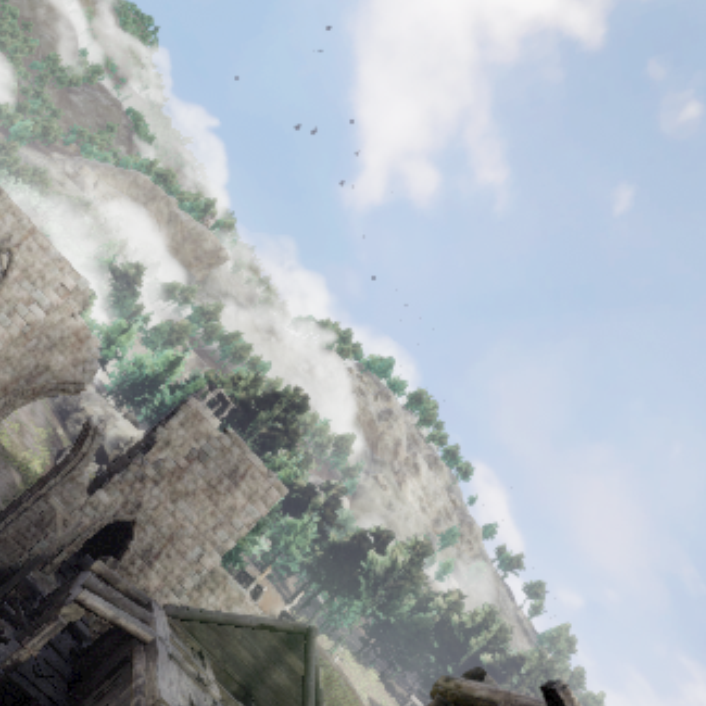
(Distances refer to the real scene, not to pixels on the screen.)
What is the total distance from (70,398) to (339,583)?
34.5 m

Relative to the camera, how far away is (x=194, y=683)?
20096mm

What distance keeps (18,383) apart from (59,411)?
153 feet

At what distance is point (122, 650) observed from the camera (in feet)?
68.9

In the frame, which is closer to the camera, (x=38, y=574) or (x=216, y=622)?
(x=216, y=622)

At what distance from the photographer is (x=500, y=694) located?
877 cm

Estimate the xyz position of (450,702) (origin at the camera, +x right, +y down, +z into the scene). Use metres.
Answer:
(1.33, 4.71, 9.41)

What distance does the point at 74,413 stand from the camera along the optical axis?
6906cm

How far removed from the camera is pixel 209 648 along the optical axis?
976 inches

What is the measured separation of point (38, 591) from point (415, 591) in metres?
43.3

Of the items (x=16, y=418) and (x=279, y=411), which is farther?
(x=279, y=411)

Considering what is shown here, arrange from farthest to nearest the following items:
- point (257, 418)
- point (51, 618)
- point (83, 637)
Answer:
point (257, 418) → point (83, 637) → point (51, 618)

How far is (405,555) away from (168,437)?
3719 cm

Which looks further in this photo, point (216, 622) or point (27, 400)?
point (27, 400)

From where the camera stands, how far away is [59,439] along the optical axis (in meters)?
61.4

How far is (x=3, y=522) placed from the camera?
29238 millimetres

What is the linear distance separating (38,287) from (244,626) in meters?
16.5

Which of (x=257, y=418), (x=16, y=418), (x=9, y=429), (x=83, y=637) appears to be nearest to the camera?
(x=83, y=637)

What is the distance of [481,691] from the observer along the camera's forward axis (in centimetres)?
905

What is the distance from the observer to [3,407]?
29.5m

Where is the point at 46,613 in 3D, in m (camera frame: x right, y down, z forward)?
(-9.13, 7.78, 21.30)

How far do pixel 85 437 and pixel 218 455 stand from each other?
576 centimetres

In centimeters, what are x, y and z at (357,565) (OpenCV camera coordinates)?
(50, 2086, 6860)
